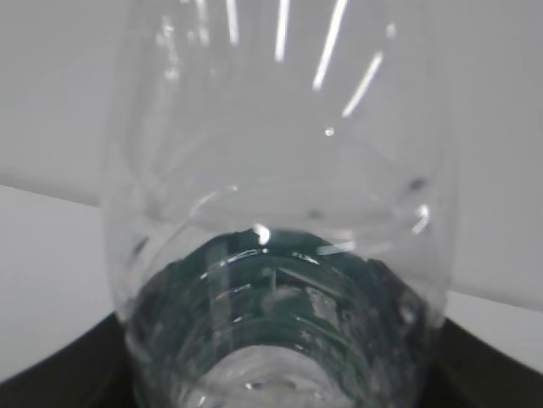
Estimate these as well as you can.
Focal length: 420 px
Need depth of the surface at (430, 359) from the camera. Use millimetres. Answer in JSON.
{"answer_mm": 73}
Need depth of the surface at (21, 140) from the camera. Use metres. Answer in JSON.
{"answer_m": 0.469}
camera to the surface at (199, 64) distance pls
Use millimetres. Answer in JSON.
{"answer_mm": 359}
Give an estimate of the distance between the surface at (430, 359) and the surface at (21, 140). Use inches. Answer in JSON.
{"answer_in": 20.1}
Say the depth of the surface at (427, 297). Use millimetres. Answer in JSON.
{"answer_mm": 434}
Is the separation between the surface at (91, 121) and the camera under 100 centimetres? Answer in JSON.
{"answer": true}
